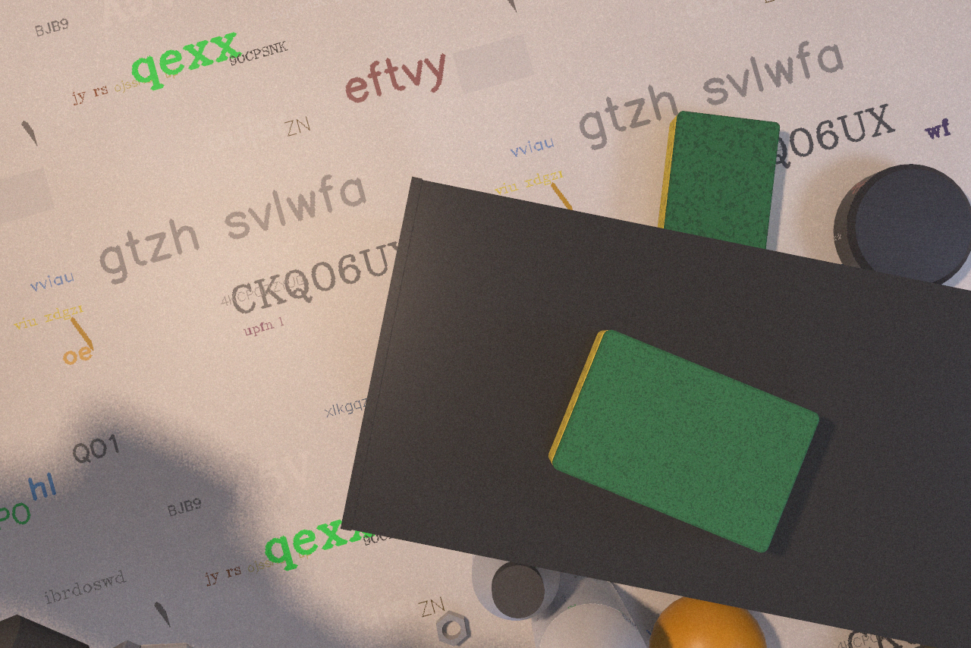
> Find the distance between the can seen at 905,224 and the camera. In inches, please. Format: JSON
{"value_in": 27.1}
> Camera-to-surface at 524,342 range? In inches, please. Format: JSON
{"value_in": 19.5}
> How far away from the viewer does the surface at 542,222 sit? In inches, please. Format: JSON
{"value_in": 19.5}
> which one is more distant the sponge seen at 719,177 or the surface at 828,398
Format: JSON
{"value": "sponge seen at 719,177"}
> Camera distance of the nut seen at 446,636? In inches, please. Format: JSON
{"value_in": 27.9}
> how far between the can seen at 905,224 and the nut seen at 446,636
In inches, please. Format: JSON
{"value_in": 16.2}
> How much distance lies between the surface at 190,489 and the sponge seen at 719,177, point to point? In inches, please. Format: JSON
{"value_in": 16.4}
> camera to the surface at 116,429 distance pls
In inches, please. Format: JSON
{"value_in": 28.3}
